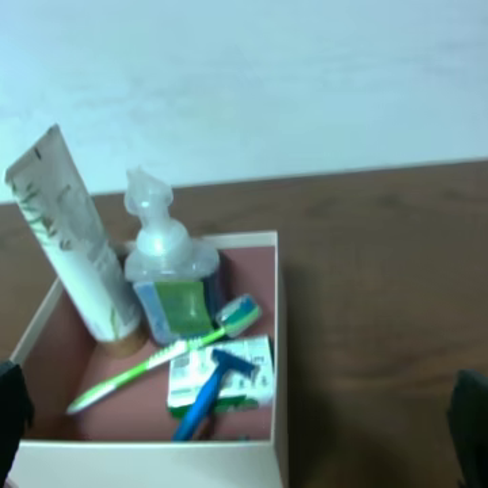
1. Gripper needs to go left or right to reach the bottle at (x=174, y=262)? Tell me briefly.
That's left.
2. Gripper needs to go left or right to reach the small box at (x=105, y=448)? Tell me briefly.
That's left.
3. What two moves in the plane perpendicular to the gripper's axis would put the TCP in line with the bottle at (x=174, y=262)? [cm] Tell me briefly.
Go 4.5 centimeters left and 8.2 centimeters down.
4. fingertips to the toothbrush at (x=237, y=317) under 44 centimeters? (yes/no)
yes
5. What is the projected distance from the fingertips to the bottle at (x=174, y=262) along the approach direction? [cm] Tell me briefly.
Looks like 22.6 centimeters.
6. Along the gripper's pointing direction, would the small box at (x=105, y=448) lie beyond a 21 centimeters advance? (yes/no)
no
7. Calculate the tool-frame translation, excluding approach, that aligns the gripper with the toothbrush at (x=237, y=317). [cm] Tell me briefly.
Move the gripper 0.3 centimeters right and 13.6 centimeters down.
